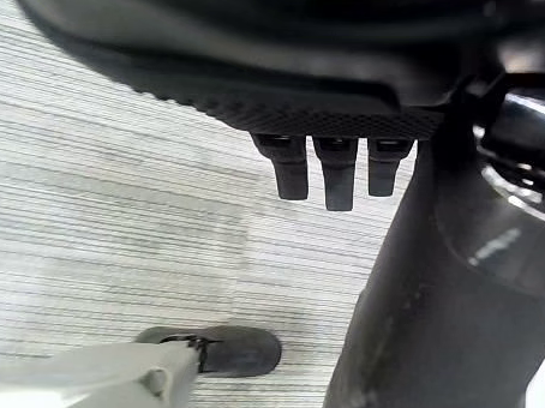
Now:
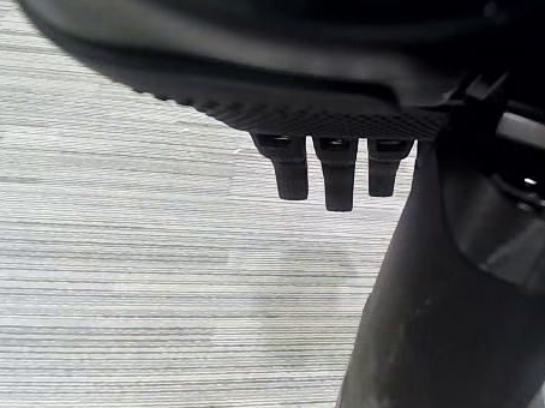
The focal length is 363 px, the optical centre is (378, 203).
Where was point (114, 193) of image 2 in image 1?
out of view
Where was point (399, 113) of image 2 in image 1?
on the gripper
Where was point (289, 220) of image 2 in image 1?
hidden
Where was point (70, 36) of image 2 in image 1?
on the gripper
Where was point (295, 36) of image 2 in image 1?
on the gripper
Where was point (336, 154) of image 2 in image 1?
on the gripper
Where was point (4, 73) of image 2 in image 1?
out of view
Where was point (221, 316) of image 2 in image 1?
hidden
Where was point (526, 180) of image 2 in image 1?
on the gripper
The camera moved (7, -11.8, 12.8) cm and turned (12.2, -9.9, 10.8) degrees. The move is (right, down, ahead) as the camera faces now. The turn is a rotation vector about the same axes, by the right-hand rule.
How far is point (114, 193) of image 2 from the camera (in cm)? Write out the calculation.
Match in image 1: out of view, so can't triangulate
Depth by eye ≈ 54.8 cm
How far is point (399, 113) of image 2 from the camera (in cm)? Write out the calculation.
Match in image 1: it moves with the camera, so can't triangulate
Depth by eye ≈ 6.0 cm
